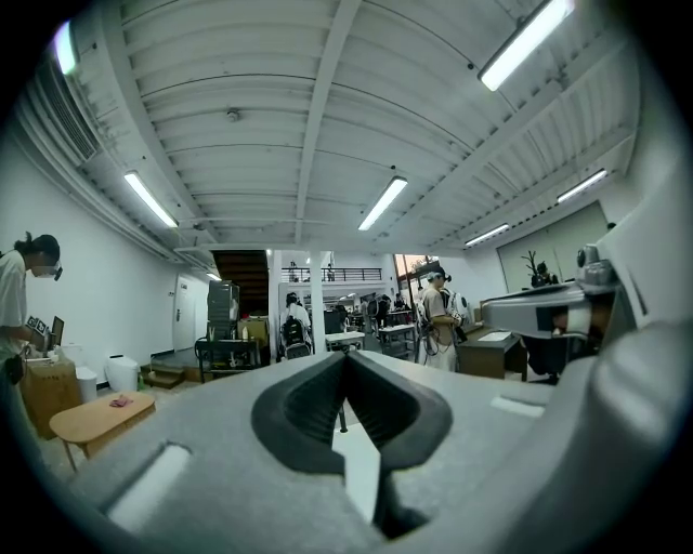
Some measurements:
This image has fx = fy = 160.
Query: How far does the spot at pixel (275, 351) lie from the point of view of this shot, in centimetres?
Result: Around 261.0 cm.
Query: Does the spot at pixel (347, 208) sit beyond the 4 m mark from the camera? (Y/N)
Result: N.
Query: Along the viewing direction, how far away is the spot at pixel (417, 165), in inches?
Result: Around 63.5 in.
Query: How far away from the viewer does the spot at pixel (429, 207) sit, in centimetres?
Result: Around 220.5 cm.
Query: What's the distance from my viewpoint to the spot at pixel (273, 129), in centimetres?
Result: Around 108.9 cm.
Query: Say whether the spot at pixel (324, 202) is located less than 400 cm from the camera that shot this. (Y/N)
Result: Y.
